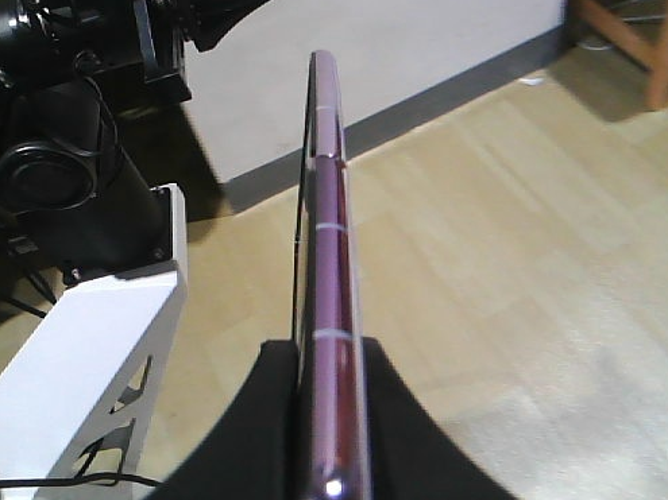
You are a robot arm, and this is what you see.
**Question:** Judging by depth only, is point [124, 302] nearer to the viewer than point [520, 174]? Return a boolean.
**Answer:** True

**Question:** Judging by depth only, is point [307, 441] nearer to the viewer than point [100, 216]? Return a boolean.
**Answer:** True

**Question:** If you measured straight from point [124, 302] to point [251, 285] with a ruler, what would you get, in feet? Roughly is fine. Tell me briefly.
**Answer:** About 3 ft.

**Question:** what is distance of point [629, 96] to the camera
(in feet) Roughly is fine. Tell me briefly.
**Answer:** It's roughly 5 ft from the lens.

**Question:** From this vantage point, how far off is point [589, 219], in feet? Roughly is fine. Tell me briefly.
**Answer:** Close to 5 ft.

